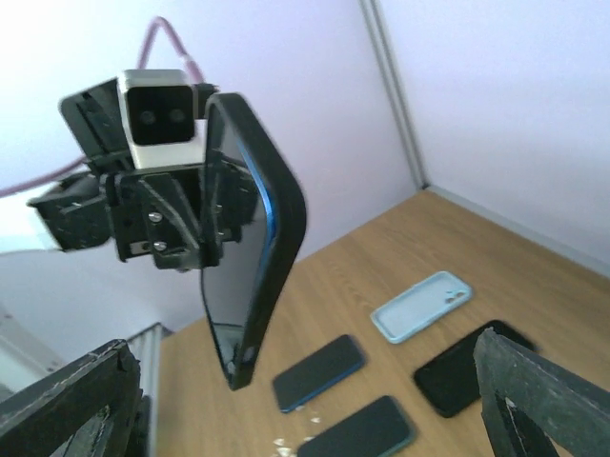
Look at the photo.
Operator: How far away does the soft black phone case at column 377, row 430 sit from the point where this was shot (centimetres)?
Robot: roughly 46.2 cm
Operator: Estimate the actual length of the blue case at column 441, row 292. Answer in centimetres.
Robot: roughly 15.6 cm
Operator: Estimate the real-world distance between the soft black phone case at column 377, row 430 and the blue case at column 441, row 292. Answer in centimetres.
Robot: roughly 24.2 cm
